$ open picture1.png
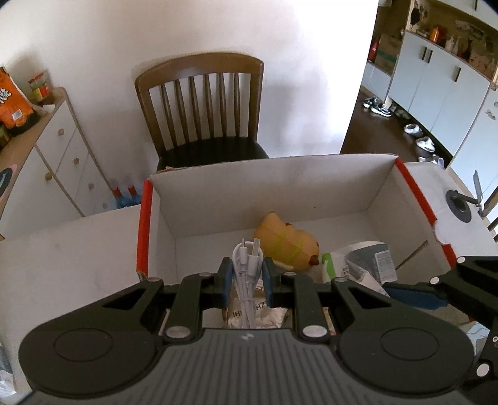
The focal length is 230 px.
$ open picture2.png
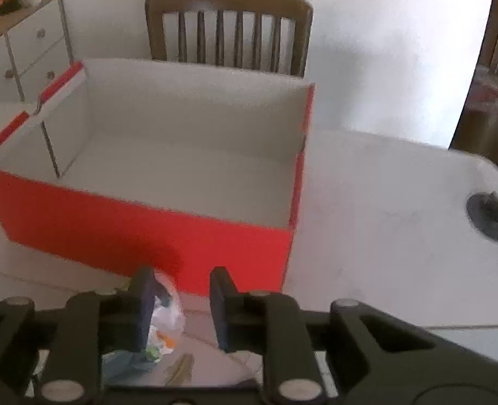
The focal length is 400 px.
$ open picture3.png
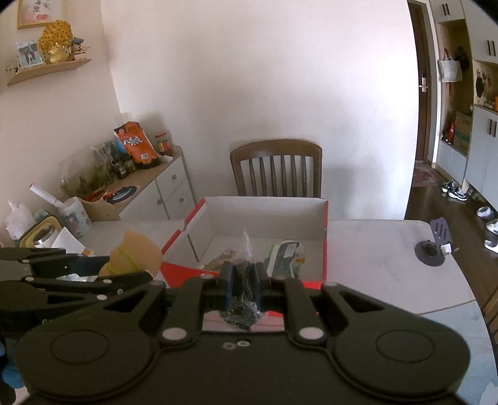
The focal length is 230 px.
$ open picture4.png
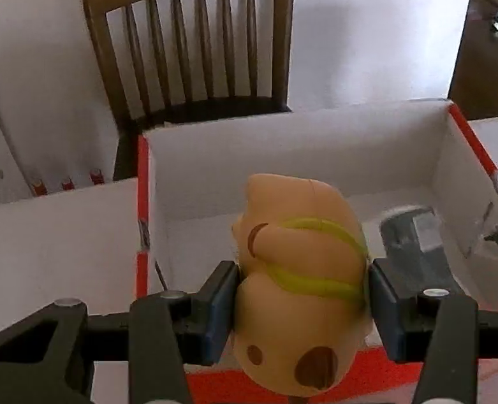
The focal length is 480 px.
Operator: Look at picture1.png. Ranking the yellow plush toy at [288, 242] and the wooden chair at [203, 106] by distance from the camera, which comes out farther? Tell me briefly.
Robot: the wooden chair
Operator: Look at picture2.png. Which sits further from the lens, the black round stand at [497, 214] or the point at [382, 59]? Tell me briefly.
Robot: The point at [382, 59], I'd say.
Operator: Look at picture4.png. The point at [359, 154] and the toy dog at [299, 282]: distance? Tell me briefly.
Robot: Estimated: 31.0 cm.
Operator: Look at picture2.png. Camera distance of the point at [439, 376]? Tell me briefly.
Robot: Looks like 5.8 cm.
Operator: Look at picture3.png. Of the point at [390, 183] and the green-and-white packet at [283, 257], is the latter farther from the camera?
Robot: no
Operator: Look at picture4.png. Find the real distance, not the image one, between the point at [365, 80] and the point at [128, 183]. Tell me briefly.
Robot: Just about 89.4 cm.
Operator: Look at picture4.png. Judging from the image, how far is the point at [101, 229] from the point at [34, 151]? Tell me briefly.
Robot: Around 80.1 cm.
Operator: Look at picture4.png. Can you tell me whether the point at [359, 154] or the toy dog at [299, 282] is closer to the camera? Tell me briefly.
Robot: The toy dog at [299, 282], by the look of it.
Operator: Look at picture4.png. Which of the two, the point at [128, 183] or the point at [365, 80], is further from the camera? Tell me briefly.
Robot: The more distant is the point at [365, 80].
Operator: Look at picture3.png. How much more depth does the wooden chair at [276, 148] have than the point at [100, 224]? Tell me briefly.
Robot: Looks like 33.4 cm.
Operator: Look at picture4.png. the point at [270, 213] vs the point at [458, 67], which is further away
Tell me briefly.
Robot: The farther one is the point at [458, 67].
